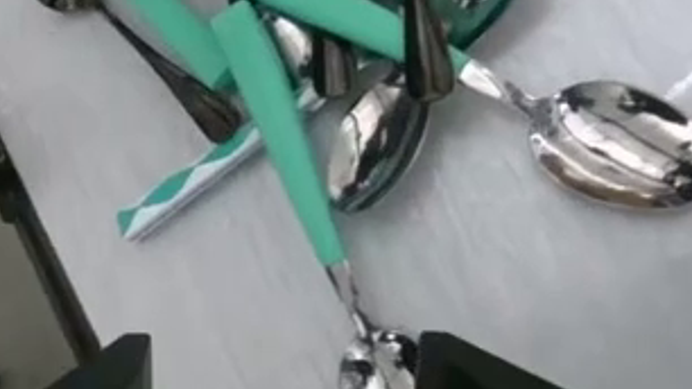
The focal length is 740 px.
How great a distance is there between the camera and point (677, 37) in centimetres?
26.2

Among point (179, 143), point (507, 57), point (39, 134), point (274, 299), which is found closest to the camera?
point (507, 57)

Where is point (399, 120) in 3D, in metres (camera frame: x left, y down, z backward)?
(-0.018, -0.026, -0.274)

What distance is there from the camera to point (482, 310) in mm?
273

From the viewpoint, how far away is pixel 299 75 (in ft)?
0.98

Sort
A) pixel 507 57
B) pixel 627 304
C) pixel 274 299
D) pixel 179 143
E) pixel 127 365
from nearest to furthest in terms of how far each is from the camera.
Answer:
pixel 127 365 < pixel 627 304 < pixel 507 57 < pixel 274 299 < pixel 179 143

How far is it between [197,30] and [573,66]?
0.15 metres

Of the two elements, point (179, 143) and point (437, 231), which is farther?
point (179, 143)

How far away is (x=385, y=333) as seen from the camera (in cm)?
27.9

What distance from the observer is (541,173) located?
272 millimetres

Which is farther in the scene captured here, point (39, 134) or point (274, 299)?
point (39, 134)

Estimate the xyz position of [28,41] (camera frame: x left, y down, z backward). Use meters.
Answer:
(0.171, -0.083, -0.377)

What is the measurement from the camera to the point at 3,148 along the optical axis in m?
0.37

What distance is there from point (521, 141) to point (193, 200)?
140mm

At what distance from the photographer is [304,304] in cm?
29.9

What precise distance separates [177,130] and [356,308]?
119mm

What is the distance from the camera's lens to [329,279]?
11.64 inches

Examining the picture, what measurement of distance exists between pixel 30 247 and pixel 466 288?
0.23 metres

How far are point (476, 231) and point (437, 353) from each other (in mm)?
180

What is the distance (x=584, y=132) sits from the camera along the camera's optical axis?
0.856ft

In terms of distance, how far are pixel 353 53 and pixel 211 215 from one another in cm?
9.4

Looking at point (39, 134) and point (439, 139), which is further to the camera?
point (39, 134)

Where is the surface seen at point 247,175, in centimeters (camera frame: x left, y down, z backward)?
(4.3, -0.8, -31.6)
